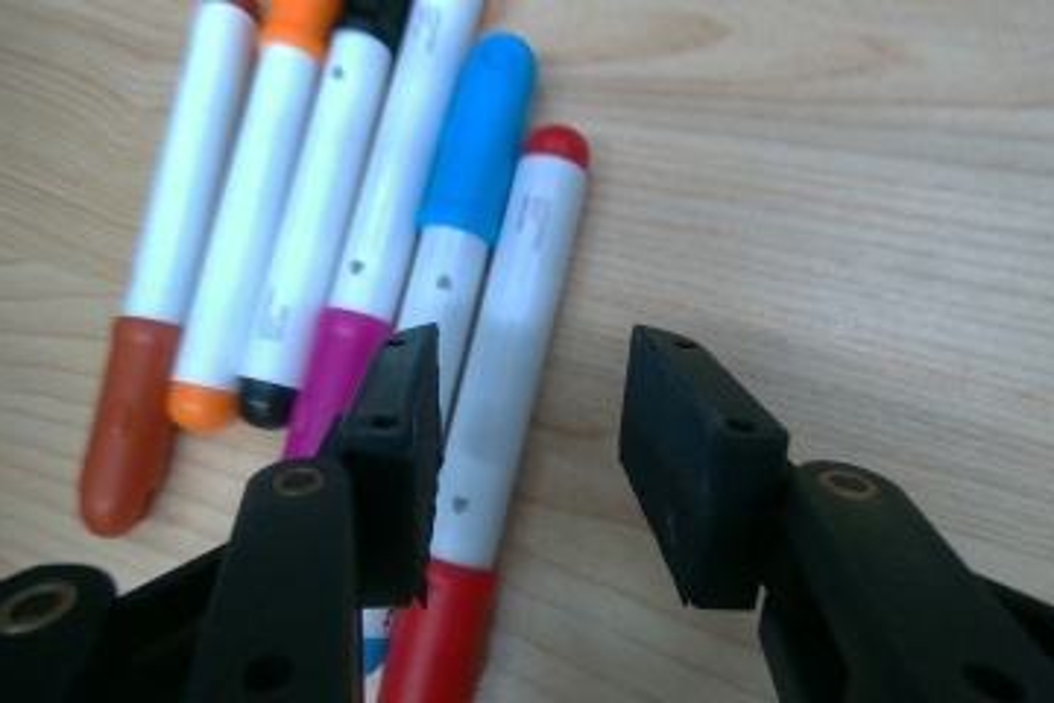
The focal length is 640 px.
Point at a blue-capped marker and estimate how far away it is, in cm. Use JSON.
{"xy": [487, 121], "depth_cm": 13.3}
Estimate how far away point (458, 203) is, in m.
0.130
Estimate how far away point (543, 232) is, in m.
0.127
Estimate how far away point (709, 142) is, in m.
0.138
